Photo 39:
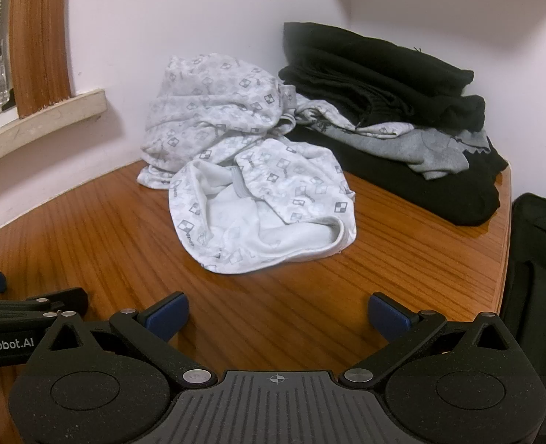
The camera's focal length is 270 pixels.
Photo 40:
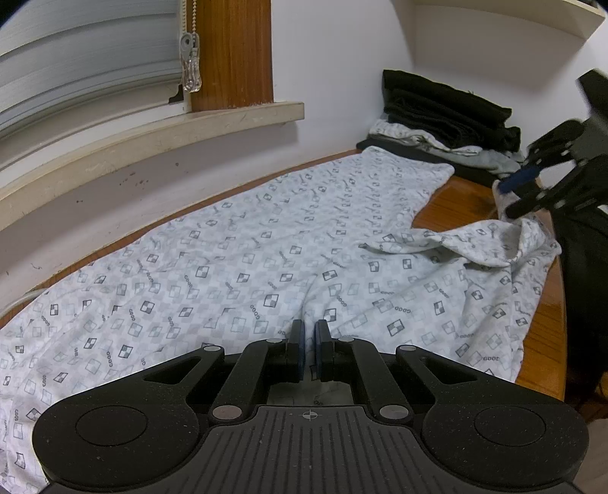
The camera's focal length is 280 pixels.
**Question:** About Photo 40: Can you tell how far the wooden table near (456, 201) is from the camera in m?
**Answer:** 0.361 metres.

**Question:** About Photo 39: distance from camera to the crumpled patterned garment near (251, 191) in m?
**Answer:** 0.228 metres.

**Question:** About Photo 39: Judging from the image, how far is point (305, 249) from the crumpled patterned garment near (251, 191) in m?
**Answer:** approx 0.076 metres

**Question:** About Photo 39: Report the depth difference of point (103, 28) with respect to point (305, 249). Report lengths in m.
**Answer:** 0.045 metres, approximately.

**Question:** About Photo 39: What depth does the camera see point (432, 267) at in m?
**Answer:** I'd say 0.180 metres.

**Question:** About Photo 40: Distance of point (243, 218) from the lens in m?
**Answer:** The camera is 0.293 metres from point (243, 218).

